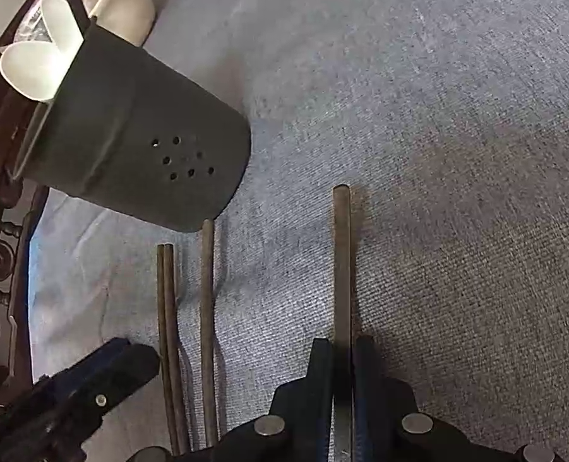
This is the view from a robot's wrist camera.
Question: Which sits in front relative to the camera, the surface at column 149, row 137 or the surface at column 542, row 102?
Answer: The surface at column 542, row 102.

Question: Which of the surface at column 488, row 185 or the surface at column 227, row 319 is the shorter distance from the camera?
Answer: The surface at column 488, row 185.

Question: For the surface at column 525, row 121 and the surface at column 250, row 40, whose distance to the camera is larger?
Answer: The surface at column 250, row 40.

